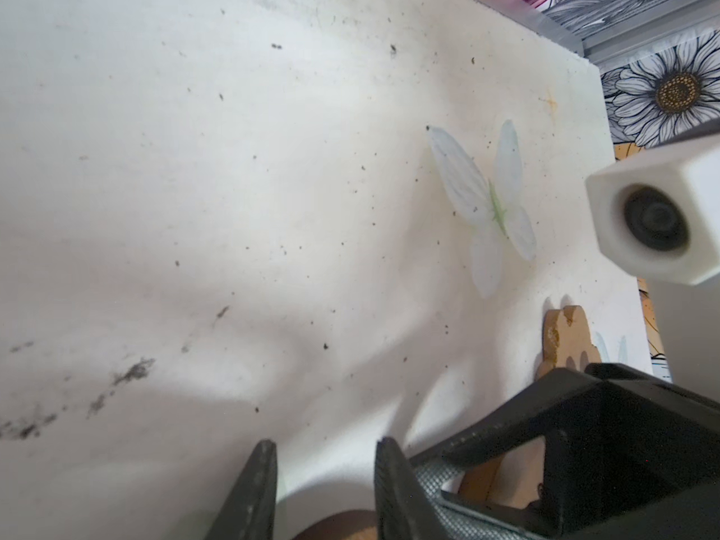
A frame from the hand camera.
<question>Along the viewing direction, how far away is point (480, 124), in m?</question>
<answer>0.211m</answer>
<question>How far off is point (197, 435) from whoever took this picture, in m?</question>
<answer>0.087m</answer>
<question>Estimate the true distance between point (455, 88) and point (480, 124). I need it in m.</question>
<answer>0.027m</answer>
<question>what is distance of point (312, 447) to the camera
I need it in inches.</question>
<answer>4.4in</answer>
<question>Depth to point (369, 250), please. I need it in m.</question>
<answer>0.136m</answer>
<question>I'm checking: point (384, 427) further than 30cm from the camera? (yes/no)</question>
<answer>No</answer>
